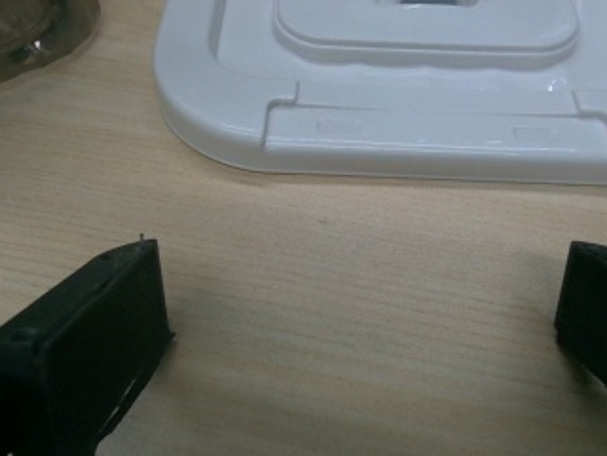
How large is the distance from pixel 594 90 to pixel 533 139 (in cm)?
2.6

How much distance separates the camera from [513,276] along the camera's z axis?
10.0 cm

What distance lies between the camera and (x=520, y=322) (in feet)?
0.311

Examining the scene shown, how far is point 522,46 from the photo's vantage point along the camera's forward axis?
0.394 ft

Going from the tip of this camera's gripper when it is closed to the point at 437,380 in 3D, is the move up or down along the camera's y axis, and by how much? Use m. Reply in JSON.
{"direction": "down", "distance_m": 0.027}

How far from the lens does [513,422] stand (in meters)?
0.085

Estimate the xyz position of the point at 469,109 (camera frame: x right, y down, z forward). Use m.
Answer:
(0.047, -0.033, 0.113)

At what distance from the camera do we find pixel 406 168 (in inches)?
4.34

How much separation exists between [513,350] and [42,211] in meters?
0.124

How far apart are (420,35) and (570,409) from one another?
10.7 centimetres

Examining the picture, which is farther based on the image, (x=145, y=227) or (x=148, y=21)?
(x=148, y=21)

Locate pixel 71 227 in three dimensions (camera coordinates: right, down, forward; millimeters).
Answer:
(-61, 0, 111)

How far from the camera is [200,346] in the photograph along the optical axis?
0.314 feet

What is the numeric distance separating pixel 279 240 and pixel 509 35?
94 mm

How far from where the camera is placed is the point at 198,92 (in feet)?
0.373

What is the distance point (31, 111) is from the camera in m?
0.131

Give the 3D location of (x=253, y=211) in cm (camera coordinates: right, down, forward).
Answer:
(-1.3, -0.4, 11.1)

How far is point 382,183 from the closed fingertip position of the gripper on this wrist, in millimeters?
20

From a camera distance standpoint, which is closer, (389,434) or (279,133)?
(389,434)

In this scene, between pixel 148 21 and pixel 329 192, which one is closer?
pixel 329 192

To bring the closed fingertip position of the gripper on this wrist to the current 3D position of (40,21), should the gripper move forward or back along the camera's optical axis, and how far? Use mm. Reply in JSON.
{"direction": "forward", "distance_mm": 32}

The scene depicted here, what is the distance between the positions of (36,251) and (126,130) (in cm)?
4.2

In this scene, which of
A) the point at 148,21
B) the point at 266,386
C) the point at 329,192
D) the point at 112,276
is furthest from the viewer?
the point at 148,21

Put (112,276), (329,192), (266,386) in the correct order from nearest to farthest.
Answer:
(112,276)
(266,386)
(329,192)

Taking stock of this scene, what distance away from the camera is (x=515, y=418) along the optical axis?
0.281ft

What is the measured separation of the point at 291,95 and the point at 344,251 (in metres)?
0.045

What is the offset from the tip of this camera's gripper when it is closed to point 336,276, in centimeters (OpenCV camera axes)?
(-0.6, 0.6, -1.0)
